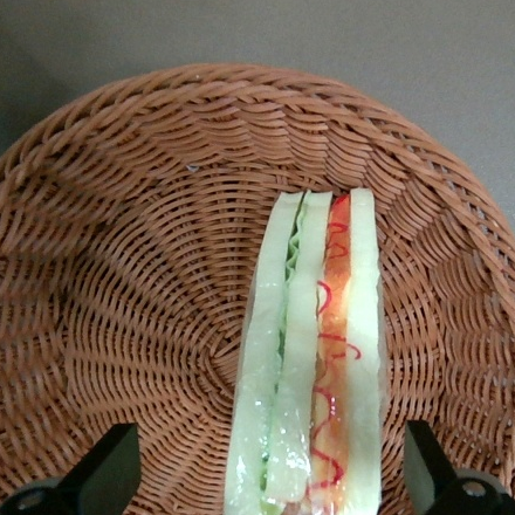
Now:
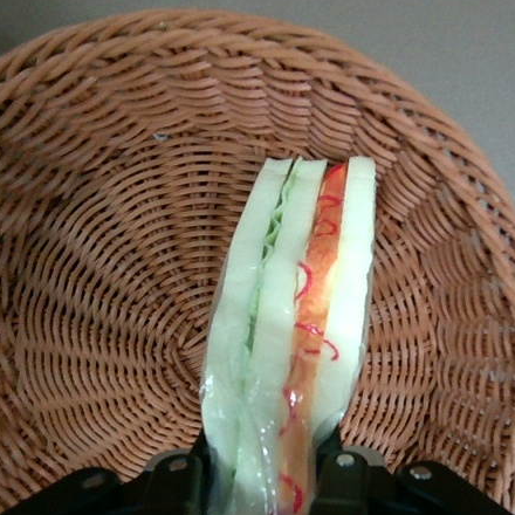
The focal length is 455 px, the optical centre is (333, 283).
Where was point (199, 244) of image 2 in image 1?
[228, 263]
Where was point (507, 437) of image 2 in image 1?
[508, 436]
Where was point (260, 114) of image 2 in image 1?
[282, 148]
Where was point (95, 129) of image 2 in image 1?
[137, 164]
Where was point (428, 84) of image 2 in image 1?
[434, 115]
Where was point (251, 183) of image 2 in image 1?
[271, 209]
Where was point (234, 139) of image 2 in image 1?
[259, 169]
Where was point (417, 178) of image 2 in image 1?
[423, 204]
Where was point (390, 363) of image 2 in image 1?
[402, 369]
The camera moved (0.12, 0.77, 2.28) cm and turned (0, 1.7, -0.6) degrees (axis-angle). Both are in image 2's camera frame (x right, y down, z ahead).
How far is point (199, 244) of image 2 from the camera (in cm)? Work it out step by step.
Same point in image 1: (228, 263)
Lens distortion: small
Without the rotation = (228, 263) rotated by (0, -1.7, 0.6) degrees = (214, 262)
Parallax in y = 262 - 244 = 18 px
Pixels from centre = 262 - 283 = -21 px
Depth = (focal length * move down - pixels from centre * move ahead) / parallax = (455 * 0.77 - (-21) * 2.28) / 18 = (350.35 - (-47.88)) / 18 = 398.23 / 18 = 22.1 cm
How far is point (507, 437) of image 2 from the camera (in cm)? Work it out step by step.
Same point in image 1: (508, 436)
Lens distortion: small
Without the rotation = (508, 436) rotated by (0, -1.7, 0.6) degrees = (491, 436)
Parallax in x = 491 - 507 = -16 px
Pixels from centre = 491 - 333 = 158 px
Depth = (focal length * move right - pixels from centre * move ahead) / parallax = (455 * 0.12 - 158 * 2.28) / (-16) = (54.6 - 360.24) / (-16) = -305.64 / (-16) = 19.1 cm
